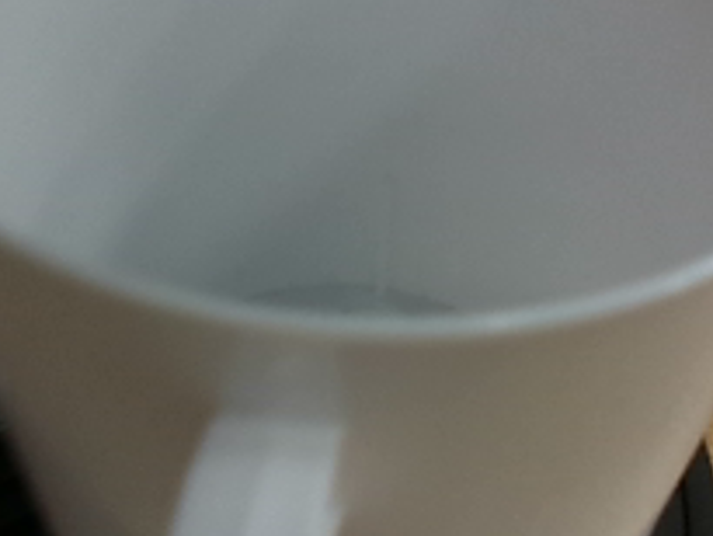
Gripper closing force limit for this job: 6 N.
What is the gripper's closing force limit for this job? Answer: The closing force limit is 6 N.
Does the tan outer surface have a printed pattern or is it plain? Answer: Plain, no printed pattern
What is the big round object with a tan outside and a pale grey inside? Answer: It looks like a cup or similar open container.
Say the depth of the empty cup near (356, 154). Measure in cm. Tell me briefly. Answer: The range from the camera to the empty cup near (356, 154) is 13.1cm.
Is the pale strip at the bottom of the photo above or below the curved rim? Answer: Below the rim
